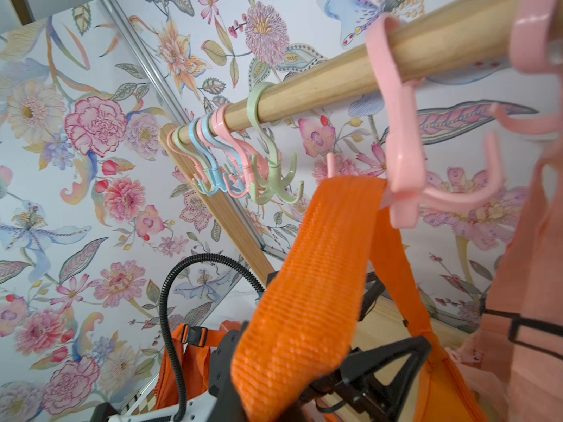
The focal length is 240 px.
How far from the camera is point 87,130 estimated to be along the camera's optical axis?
1.994ft

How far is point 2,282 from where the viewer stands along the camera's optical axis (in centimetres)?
53.7

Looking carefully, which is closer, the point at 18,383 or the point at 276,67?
the point at 276,67

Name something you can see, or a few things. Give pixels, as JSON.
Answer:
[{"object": "pink hook", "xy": [404, 175]}, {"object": "salmon bag", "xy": [546, 256]}]

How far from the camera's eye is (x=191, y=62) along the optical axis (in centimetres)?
56.2

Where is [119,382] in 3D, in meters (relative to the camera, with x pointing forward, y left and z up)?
(0.754, 0.547, -0.540)

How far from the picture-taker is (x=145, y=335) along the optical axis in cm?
78.7

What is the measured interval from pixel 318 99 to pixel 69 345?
3.051ft

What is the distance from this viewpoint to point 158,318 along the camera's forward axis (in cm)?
80.6

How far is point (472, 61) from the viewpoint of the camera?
0.13 metres

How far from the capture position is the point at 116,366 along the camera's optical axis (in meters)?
0.74

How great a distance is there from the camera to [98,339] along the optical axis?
0.70 meters

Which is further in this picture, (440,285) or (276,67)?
(440,285)

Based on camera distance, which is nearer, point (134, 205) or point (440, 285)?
point (440, 285)

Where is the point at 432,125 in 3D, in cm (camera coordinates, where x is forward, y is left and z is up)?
(34.3, -20.2, 11.0)

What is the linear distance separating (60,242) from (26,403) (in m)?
0.43

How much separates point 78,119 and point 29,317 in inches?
20.79

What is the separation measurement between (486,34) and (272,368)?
0.519 feet
